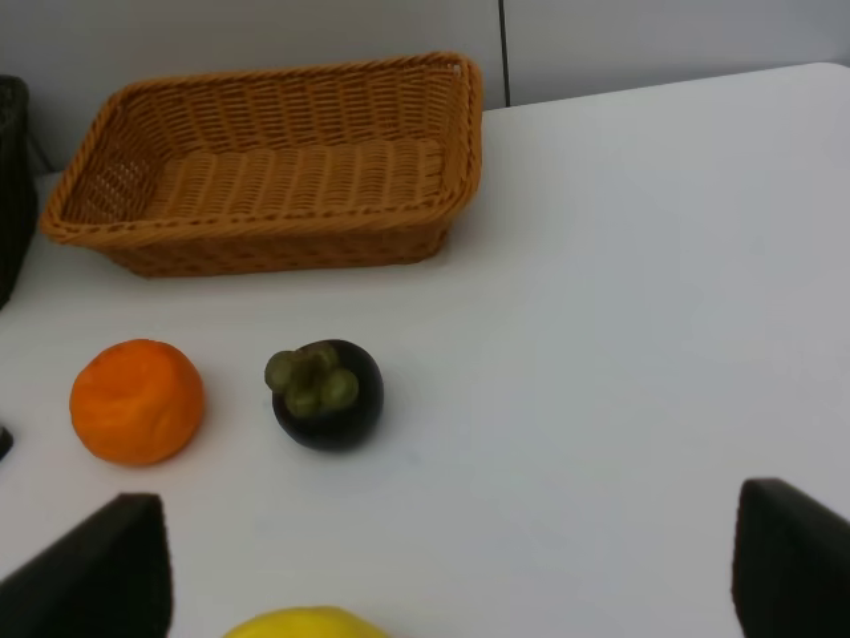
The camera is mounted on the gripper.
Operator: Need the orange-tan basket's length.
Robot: 291 mm
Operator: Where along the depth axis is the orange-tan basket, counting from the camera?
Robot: 655 mm
